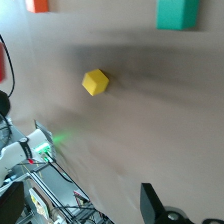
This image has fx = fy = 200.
- How about the yellow cube @ column 95, row 81, does it exceed 9 cm across?
- no
